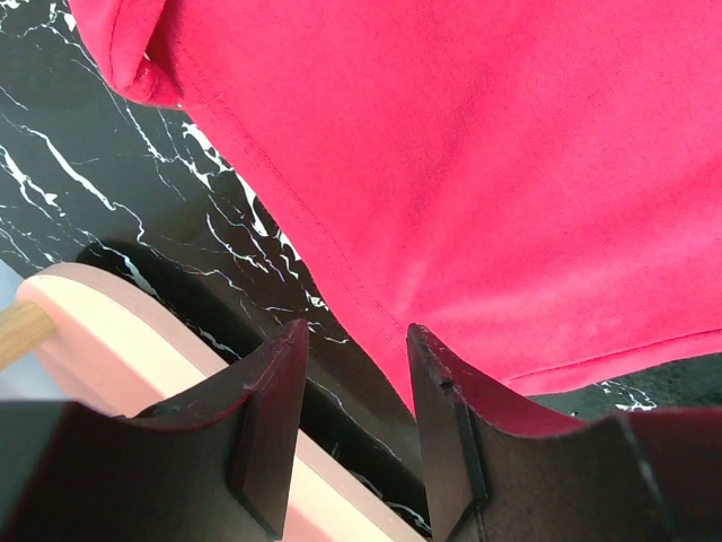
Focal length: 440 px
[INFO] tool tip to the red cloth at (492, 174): 6.9 cm.
